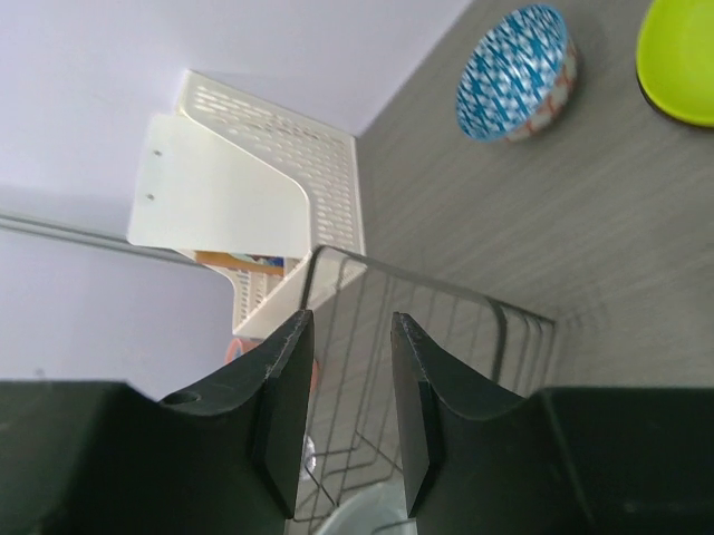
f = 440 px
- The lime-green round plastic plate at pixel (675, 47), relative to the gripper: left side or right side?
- Right
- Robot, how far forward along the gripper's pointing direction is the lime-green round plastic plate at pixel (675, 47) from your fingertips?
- 9.0 in
